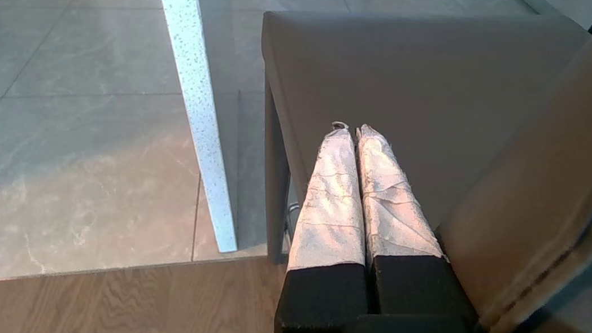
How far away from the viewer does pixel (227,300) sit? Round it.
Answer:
I'd estimate 0.79 m.
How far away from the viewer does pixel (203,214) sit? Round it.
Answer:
I'd estimate 0.93 m.
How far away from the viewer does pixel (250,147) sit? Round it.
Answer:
I'd estimate 1.09 m.
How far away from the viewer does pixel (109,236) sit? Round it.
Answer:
I'd estimate 0.88 m.
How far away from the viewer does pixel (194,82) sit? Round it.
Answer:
I'd estimate 0.51 m.
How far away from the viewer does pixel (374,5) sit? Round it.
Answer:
I'd estimate 1.78 m.
